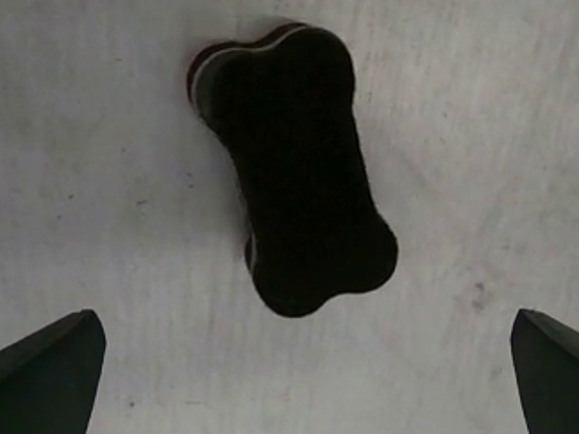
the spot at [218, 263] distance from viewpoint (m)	0.193
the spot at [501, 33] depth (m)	0.189
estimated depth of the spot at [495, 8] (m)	0.187
